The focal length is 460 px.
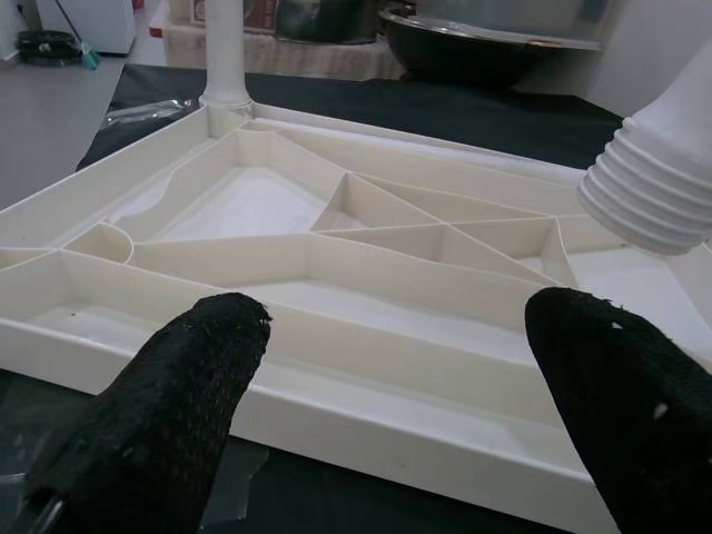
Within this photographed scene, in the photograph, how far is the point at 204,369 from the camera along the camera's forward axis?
7.3 centimetres

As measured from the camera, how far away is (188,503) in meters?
0.065

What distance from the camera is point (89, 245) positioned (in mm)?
254

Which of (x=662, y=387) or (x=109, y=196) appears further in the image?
(x=109, y=196)

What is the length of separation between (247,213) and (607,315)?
1.009 ft

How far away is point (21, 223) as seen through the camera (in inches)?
9.97

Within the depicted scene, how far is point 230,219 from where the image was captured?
33.8 cm

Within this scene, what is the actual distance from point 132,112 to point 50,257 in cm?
37.8

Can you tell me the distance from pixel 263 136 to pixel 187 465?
42.1 centimetres

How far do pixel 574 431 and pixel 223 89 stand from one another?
0.506 meters

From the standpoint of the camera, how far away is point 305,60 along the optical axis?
1.055 m

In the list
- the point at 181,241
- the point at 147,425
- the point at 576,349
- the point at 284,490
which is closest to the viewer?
the point at 147,425

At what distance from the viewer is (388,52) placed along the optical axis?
3.369 ft

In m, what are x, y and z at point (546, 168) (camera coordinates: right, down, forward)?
(0.178, -0.091, 0.430)

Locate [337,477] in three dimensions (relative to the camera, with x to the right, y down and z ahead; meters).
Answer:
(-0.010, 0.092, 0.193)

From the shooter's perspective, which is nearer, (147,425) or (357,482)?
(147,425)

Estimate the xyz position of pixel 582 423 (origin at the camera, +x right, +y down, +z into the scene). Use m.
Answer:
(0.040, 0.028, 0.080)

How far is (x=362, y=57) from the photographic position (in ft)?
3.519

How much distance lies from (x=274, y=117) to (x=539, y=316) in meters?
0.465

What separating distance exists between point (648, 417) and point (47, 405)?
233 millimetres

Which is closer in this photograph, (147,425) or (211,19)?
(147,425)

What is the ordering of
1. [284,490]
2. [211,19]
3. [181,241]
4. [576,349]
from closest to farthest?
[576,349] < [284,490] < [181,241] < [211,19]

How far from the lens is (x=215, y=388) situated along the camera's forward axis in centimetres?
7.5
